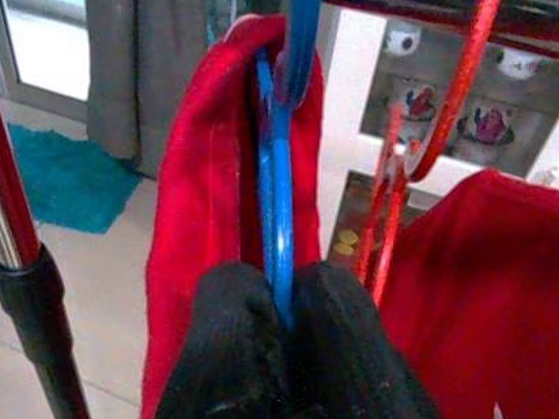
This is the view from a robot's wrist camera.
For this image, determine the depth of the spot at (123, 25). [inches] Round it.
It's roughly 42 in from the lens.
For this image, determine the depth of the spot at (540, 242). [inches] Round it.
It's roughly 10 in from the lens.
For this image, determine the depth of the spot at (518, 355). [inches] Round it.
It's roughly 10 in from the lens.
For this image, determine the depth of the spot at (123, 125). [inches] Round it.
It's roughly 48 in from the lens.
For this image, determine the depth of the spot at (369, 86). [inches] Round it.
It's roughly 30 in from the lens.
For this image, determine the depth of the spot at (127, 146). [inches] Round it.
It's roughly 49 in from the lens.
